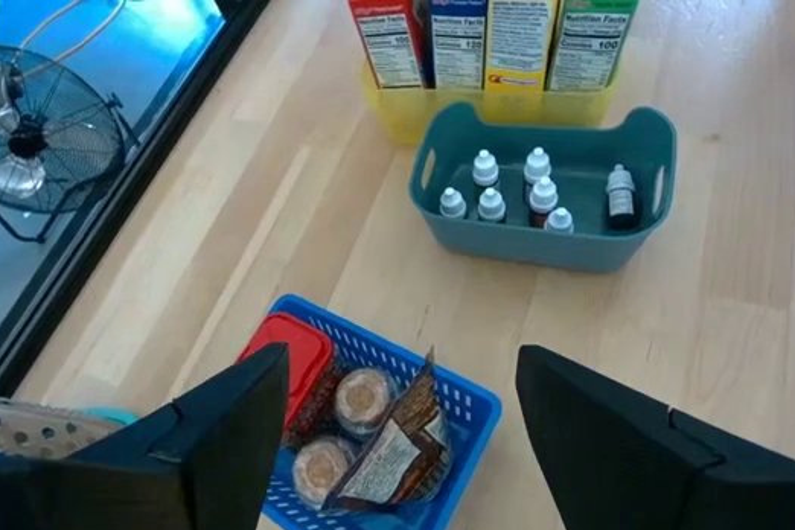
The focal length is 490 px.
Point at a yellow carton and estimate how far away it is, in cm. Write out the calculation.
Position in the image: (512, 29)
Endpoints: (488, 43), (547, 46)
Span in pixels = sqrt((547 - 488)^2 + (46 - 43)^2) = 59 px
True span: about 3.8 cm
Depth = focal length * true span / span in pixels = 490 * 3.8 / 59 = 31.6 cm
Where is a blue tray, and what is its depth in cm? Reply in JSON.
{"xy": [376, 526], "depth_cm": 29.0}
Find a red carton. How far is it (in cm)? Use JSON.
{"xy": [384, 38], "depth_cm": 35.9}
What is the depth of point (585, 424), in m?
0.08
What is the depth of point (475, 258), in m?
0.36
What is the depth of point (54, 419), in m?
0.30
